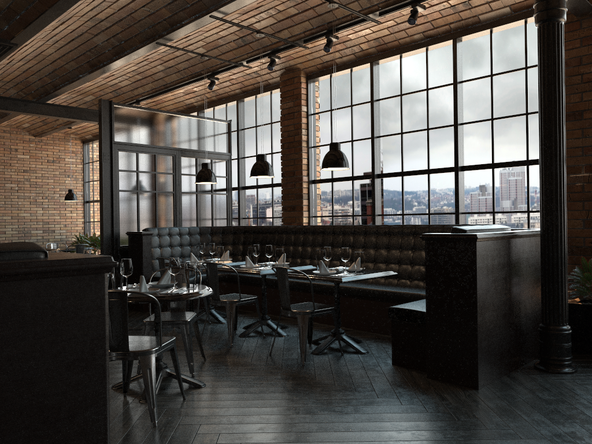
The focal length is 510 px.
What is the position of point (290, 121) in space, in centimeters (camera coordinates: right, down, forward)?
(-9, -156, 797)

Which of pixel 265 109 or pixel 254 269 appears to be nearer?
pixel 254 269

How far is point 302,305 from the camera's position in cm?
491

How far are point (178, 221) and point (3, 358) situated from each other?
686 centimetres

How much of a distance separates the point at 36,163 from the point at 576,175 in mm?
12220

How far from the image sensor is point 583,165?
16.7ft

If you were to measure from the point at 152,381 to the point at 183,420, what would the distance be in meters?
0.32

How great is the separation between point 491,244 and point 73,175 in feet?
40.1

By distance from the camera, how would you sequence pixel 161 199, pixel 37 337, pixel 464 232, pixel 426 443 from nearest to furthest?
pixel 37 337 < pixel 426 443 < pixel 464 232 < pixel 161 199

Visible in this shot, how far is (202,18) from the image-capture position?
18.3 feet

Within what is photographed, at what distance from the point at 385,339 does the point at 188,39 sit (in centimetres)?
453

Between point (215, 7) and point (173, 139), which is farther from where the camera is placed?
point (173, 139)

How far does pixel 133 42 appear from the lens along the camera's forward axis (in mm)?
6440

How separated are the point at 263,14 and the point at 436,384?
4.45m

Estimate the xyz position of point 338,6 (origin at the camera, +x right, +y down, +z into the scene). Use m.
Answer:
(0.43, -2.18, 5.19)

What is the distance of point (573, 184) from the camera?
5.14 meters

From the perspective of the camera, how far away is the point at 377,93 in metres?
7.05

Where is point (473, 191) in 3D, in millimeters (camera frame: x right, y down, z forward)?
(2105, -367, 6089)

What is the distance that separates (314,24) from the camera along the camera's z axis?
5.97 m

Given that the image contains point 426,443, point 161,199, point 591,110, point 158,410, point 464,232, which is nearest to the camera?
point 426,443

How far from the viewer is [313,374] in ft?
13.8

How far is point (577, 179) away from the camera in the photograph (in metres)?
5.10
